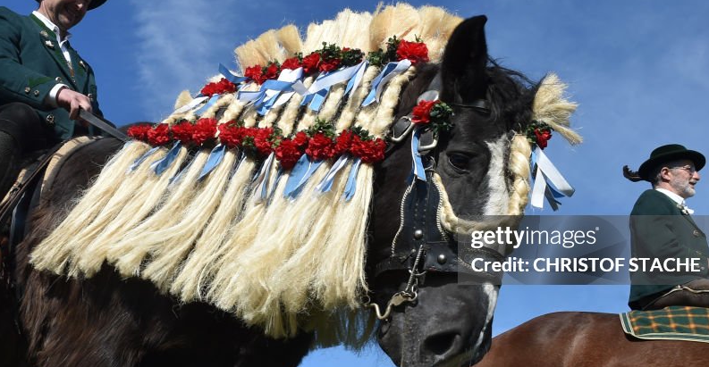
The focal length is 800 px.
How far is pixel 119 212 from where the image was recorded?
144 inches

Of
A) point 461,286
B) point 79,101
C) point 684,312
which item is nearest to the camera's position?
point 461,286

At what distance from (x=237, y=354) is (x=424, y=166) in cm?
119

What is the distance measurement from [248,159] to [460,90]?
1025mm

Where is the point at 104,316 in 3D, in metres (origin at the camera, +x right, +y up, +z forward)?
(-1.07, -0.57, 3.44)

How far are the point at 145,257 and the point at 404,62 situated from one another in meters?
1.48

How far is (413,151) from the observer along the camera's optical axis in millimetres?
3442

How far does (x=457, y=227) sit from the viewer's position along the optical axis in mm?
3258

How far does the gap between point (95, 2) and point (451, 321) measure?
10.6ft

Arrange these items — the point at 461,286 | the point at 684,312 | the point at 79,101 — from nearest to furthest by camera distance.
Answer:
1. the point at 461,286
2. the point at 79,101
3. the point at 684,312

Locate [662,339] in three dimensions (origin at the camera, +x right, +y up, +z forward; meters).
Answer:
(2.58, -1.31, 6.67)

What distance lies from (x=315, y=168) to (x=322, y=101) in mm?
400

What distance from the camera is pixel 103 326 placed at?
3.42 metres

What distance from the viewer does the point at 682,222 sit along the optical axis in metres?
6.53

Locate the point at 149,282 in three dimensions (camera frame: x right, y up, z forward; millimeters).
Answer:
(-889, -431, 3488)

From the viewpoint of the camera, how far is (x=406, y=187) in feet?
11.3

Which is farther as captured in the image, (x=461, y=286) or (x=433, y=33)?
(x=433, y=33)

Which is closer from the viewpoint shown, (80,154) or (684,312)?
(80,154)

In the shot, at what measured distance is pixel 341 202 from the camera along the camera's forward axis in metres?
3.45

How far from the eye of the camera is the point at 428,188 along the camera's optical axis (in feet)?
11.1

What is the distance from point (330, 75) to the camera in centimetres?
387

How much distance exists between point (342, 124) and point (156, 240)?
974 millimetres

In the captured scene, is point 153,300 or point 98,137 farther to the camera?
point 98,137
